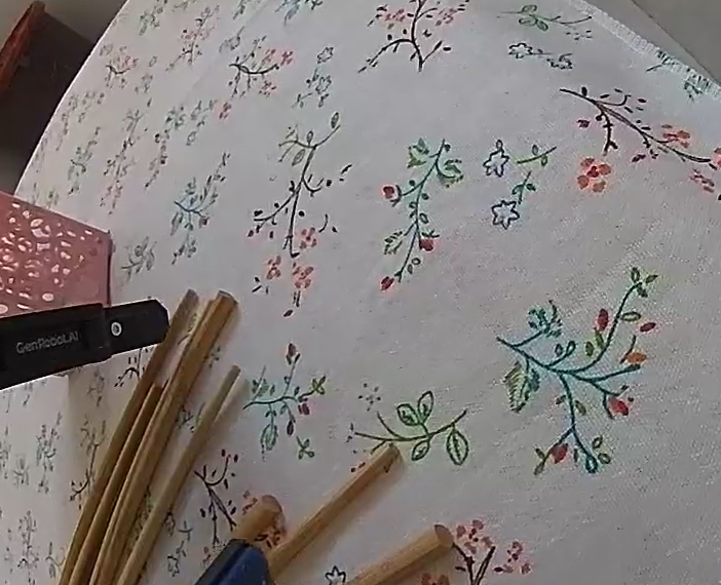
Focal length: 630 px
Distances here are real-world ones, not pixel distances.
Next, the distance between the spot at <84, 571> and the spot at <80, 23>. approx. 114.4 cm
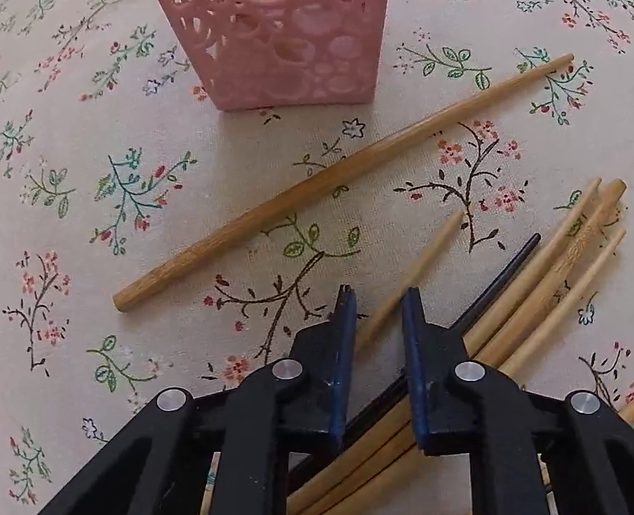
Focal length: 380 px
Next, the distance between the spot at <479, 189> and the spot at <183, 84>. approx. 13.7 cm
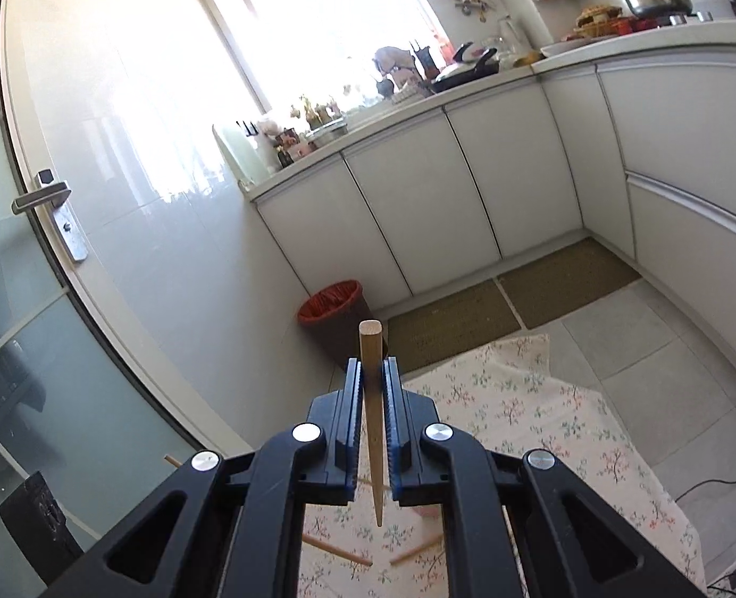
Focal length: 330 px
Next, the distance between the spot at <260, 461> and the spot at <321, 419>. approx. 2.5 cm
